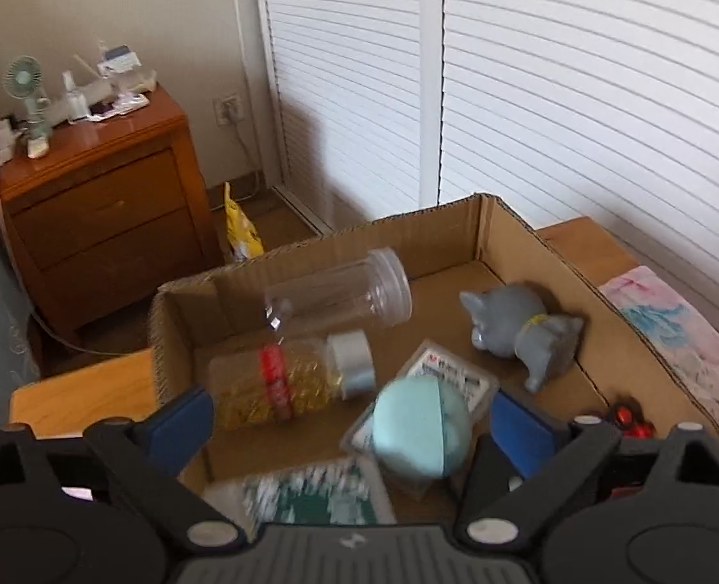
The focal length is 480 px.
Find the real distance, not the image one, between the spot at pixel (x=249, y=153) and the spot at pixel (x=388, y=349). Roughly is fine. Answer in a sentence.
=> The direct distance between the spot at pixel (x=249, y=153) and the spot at pixel (x=388, y=349) works out to 125 cm.
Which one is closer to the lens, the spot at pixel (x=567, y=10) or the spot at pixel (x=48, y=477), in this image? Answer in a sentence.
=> Measured from the camera, the closer of the spot at pixel (x=567, y=10) and the spot at pixel (x=48, y=477) is the spot at pixel (x=48, y=477).
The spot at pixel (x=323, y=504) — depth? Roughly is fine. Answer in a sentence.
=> The distance from the camera to the spot at pixel (x=323, y=504) comes out to 19 cm.
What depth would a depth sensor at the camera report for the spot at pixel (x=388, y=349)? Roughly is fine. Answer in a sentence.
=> Judging by eye, the spot at pixel (x=388, y=349) is 32 cm from the camera.
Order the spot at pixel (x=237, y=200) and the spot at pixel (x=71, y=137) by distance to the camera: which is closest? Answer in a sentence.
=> In this photo, of the spot at pixel (x=237, y=200) and the spot at pixel (x=71, y=137), the one closer to the camera is the spot at pixel (x=71, y=137).
